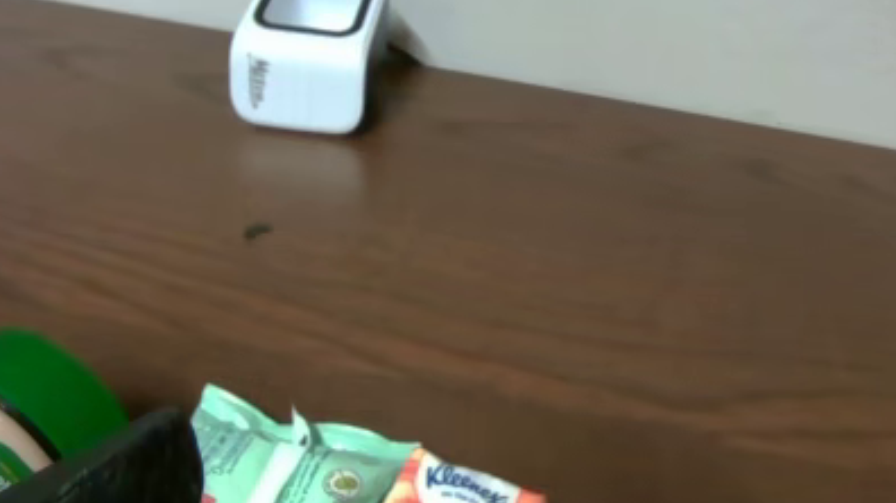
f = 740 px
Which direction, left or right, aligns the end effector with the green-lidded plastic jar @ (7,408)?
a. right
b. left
b.
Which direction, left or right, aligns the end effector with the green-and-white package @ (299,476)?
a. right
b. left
b.
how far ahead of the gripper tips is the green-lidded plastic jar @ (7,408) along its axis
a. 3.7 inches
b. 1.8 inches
a.
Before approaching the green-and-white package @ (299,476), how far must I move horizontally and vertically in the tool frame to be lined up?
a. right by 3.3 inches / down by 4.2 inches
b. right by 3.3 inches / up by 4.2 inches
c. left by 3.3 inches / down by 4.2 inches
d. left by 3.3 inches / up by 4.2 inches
c.
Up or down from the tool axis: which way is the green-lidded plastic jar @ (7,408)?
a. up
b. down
b.
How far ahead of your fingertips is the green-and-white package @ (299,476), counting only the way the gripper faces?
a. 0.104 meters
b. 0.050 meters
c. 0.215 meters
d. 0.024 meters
a.
